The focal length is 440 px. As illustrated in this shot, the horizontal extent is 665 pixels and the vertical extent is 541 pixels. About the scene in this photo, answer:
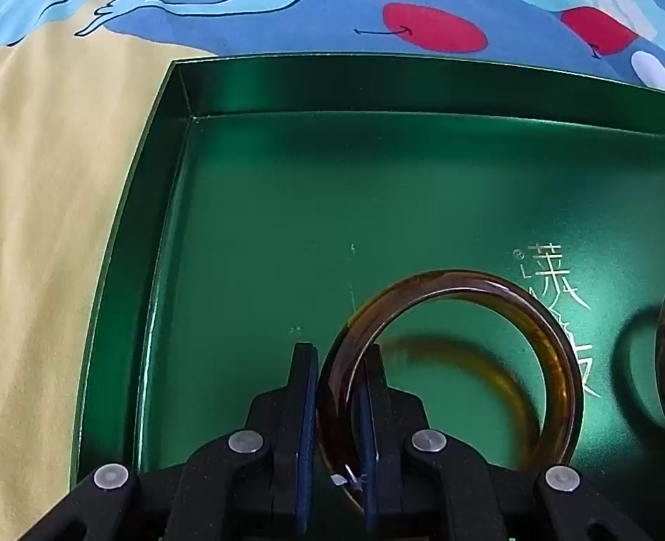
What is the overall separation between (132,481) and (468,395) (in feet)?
0.329

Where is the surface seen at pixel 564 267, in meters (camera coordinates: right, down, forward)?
(0.090, 0.000, 0.153)

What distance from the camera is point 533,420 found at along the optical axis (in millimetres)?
124

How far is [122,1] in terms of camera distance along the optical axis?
0.264 m

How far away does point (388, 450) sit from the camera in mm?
78

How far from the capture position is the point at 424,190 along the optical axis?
169 millimetres

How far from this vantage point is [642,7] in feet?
1.020

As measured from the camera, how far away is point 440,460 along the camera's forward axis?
0.072 meters

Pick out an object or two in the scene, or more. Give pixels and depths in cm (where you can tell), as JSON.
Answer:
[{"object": "amber bangle", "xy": [468, 287]}, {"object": "shallow green metal tray", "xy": [397, 75], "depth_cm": 17.4}]

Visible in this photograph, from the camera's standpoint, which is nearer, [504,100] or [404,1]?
[504,100]

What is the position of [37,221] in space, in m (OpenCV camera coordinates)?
(-0.130, -0.019, 0.159)

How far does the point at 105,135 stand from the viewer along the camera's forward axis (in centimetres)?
18.4

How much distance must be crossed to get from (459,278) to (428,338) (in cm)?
2.8

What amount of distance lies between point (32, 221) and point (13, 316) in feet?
0.152

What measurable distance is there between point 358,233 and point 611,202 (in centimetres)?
12.2

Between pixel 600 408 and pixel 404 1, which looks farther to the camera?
pixel 404 1

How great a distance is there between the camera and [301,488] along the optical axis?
72 millimetres

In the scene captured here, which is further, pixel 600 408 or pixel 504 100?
pixel 504 100
